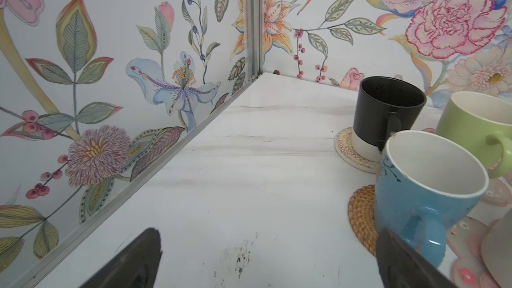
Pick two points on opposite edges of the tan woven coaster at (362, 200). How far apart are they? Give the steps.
Real size ≈ 7.3 cm
Edges: (360, 188), (364, 246)
Size in pixels = √((364 − 360)² + (246 − 188)²) = 58 px
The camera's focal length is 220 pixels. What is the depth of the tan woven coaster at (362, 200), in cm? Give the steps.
Distance = focal length × real size ÷ size in pixels = 220 × 7.3 ÷ 58 = 27.7 cm
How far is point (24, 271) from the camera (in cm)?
26.9
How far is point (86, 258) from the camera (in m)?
0.239
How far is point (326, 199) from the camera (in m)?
0.303
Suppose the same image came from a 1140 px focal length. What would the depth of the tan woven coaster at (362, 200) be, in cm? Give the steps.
Distance = focal length × real size ÷ size in pixels = 1140 × 7.3 ÷ 58 = 143.5 cm
